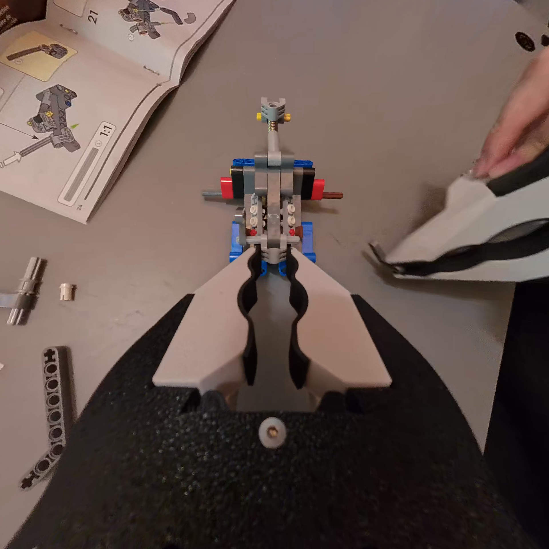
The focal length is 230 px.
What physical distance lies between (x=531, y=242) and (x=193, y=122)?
23.8 centimetres

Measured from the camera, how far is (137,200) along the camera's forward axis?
0.16m

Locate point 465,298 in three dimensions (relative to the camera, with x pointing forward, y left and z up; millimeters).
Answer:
(205, -170, -22)

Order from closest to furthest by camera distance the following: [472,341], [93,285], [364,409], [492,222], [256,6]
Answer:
[364,409] < [492,222] < [93,285] < [472,341] < [256,6]

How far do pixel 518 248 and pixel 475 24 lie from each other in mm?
395

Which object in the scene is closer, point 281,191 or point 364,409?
point 364,409

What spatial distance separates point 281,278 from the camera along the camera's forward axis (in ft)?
0.56

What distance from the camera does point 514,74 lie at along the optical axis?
303 millimetres

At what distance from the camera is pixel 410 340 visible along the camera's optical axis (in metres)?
0.18

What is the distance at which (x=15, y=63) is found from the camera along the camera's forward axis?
6.04 inches

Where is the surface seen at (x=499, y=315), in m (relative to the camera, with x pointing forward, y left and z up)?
(0.209, -0.204, -0.037)

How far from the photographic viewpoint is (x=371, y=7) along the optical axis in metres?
0.27

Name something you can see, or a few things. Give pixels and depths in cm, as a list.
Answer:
- brick model (271,205): 14.2 cm
- grey table (386,89): 24.4 cm

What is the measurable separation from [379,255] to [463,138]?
0.19 meters

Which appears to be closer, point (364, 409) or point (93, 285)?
point (364, 409)

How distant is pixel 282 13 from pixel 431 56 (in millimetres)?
182

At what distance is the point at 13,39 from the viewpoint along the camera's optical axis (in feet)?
0.51

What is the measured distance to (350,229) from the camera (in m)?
0.20
